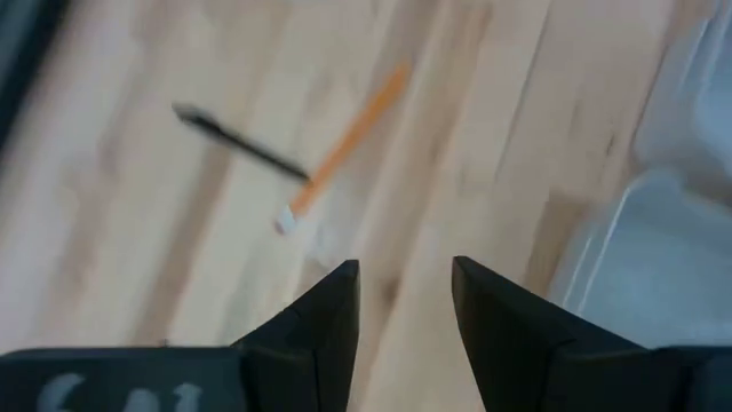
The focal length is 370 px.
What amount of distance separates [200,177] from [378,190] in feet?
0.53

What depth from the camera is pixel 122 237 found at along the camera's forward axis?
33.5cm

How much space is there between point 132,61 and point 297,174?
0.681 feet

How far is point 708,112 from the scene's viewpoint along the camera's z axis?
0.945ft

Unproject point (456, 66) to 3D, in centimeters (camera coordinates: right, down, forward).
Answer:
(7.5, -12.3, 31.7)

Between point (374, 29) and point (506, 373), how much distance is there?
0.32m

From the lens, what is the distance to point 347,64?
33.0cm

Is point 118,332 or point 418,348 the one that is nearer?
point 418,348

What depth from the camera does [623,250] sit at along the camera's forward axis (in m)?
0.28

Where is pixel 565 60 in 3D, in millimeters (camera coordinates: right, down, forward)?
(164, -125, 307)

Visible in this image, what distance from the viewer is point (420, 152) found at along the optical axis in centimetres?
31.2

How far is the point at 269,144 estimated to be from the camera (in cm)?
32.9

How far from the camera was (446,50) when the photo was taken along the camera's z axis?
0.32 m

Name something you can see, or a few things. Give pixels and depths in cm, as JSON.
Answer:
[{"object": "black pen", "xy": [233, 140], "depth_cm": 33.1}, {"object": "pencil", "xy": [348, 136], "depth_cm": 32.0}]

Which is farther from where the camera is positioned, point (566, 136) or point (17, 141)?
point (17, 141)

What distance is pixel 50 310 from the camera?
33.4 cm

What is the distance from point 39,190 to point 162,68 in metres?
0.17

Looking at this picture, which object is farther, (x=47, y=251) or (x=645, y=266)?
(x=47, y=251)
